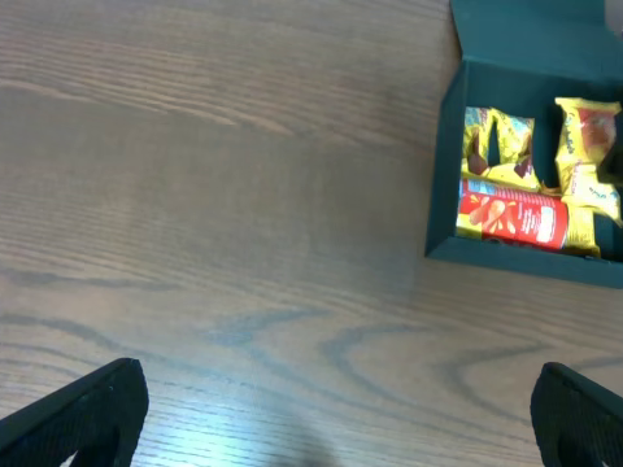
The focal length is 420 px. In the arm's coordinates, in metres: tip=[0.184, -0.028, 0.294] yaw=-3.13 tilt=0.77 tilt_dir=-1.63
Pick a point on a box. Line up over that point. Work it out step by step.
Box: pixel (545, 53)
Where the gripper would land: (310, 372)
Offset right in the picture ≈ 0.228 m
Offset up in the picture ≈ 0.310 m
Picture right, in the arm's axes = (cos(yaw), sin(yaw)) = (cos(-3.13), sin(-3.13)) = (-1.000, -0.012)
Picture up, in the arm's axes = (-sin(yaw), cos(yaw)) = (0.012, -1.000)
Move = offset right · picture right + offset up · picture up = 0.228 · (-1.000, -0.012) + 0.310 · (0.012, -1.000) = (-0.224, -0.313) m
Target = tip + move = (0.184, -0.028) + (-0.224, -0.313) = (-0.040, -0.341) m
Distance to move = √((-0.224)² + (-0.313)²) = 0.385 m
Lined up before moving (within 0.02 m)? 0.385 ≥ 0.02, so no
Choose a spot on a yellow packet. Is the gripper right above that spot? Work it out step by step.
Yellow packet: pixel (588, 131)
Where the gripper would land: (310, 372)
Offset right in the picture ≈ 0.250 m
Offset up in the picture ≈ 0.216 m
Picture right, in the arm's axes = (cos(yaw), sin(yaw)) = (cos(-3.13), sin(-3.13)) = (-1.000, -0.012)
Picture up, in the arm's axes = (-sin(yaw), cos(yaw)) = (0.012, -1.000)
Move = offset right · picture right + offset up · picture up = 0.250 · (-1.000, -0.012) + 0.216 · (0.012, -1.000) = (-0.247, -0.219) m
Target = tip + move = (0.184, -0.028) + (-0.247, -0.219) = (-0.063, -0.247) m
Distance to move = √((-0.247)² + (-0.219)²) = 0.330 m
Lined up (within 0.02 m)? 0.330 ≥ 0.02, so no
